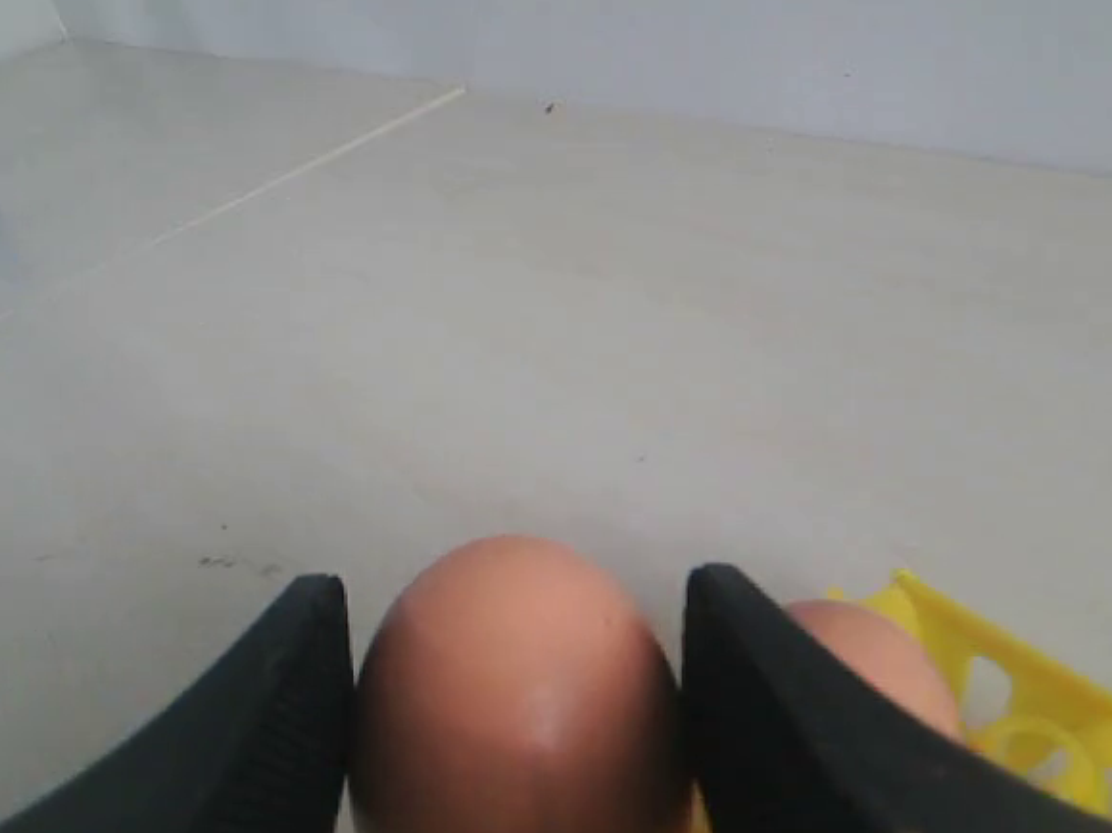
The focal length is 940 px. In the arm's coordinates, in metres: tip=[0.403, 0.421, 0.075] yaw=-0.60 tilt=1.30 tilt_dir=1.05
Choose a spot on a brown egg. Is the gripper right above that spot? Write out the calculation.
Brown egg: at (523, 699)
Spot straight below the gripper: (514, 640)
Offset right in the image ≈ 0.003 m
Offset up in the image ≈ -0.015 m
Image right, in the arm's axes = (cos(yaw), sin(yaw)) = (cos(-0.60), sin(-0.60)) = (0.825, -0.565)
Image up, in the arm's axes = (-sin(yaw), cos(yaw)) = (0.565, 0.825)
Move = offset right * image right + offset up * image up = 0.003 * (0.825, -0.565) + (-0.015) * (0.565, 0.825) = (-0.006, -0.014) m
New position = tip + move = (0.403, 0.421) + (-0.006, -0.014) = (0.397, 0.407) m
Distance to move = sqrt((-0.006)^2 + (-0.014)^2) = 0.015 m
Lined up (within 0.02 m)? 0.015 < 0.02, so yes
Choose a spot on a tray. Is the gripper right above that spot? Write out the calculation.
Tray: at (1026, 707)
Spot straight below the gripper: (514, 640)
Offset right in the image ≈ 0.076 m
Offset up in the image ≈ 0.028 m (as if seen from straight overhead; perspective puts the point's pixel below the landing spot)
Image right, in the arm's axes = (cos(yaw), sin(yaw)) = (cos(-0.60), sin(-0.60)) = (0.825, -0.565)
Image up, in the arm's axes = (-sin(yaw), cos(yaw)) = (0.565, 0.825)
Move = offset right * image right + offset up * image up = 0.076 * (0.825, -0.565) + 0.028 * (0.565, 0.825) = (0.079, -0.020) m
New position = tip + move = (0.403, 0.421) + (0.079, -0.020) = (0.482, 0.401) m
Distance to move = sqrt(0.079^2 + (-0.020)^2) = 0.081 m
Lined up (within 0.02 m)? 0.081 >= 0.02, so no
